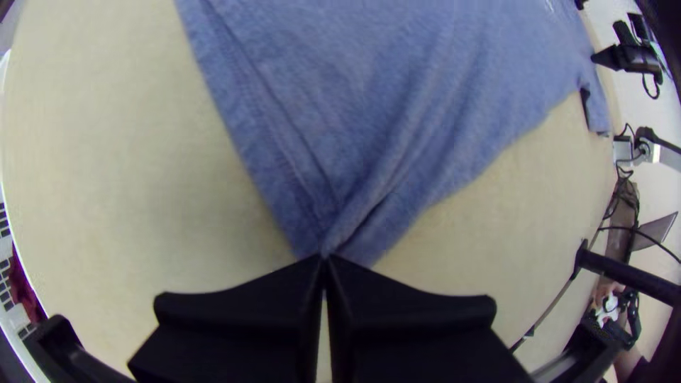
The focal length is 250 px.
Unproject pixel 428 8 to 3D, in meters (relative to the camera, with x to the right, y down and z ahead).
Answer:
(0.069, -0.122, 0.113)

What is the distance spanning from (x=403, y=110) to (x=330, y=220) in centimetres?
6.9

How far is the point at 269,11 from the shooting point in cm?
10.1

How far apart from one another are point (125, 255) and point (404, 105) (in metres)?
0.179

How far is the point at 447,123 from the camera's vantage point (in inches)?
4.90

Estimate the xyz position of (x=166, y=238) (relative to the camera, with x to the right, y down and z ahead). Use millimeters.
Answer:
(-84, 23, 110)

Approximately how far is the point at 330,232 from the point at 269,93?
74mm

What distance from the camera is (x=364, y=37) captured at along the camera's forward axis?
112mm

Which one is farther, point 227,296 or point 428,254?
point 428,254

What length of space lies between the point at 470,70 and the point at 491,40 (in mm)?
48

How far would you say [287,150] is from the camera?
114mm

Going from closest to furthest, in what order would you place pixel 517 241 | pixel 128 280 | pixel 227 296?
pixel 227 296, pixel 128 280, pixel 517 241

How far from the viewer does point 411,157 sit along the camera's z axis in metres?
0.123

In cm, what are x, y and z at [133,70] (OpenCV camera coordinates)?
(-10.9, -7.2, 9.4)

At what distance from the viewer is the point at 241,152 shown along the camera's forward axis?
0.112m

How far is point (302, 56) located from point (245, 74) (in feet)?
0.099

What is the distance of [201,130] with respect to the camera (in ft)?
0.351

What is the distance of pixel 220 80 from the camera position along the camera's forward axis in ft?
0.346

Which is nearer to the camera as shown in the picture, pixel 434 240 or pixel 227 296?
pixel 227 296

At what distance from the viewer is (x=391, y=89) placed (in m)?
0.117

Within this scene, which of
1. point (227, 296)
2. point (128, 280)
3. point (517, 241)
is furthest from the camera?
point (517, 241)

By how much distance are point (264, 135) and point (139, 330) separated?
6.05 inches
